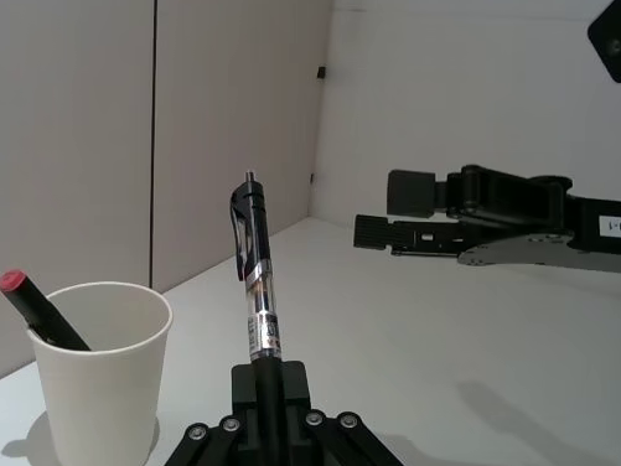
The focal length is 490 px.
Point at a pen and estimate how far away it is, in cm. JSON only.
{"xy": [45, 320], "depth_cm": 28.2}
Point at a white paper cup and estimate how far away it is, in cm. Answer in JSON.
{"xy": [103, 389], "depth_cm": 28.0}
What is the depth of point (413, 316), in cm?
57.6
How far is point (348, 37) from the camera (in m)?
0.759
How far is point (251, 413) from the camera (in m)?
0.148
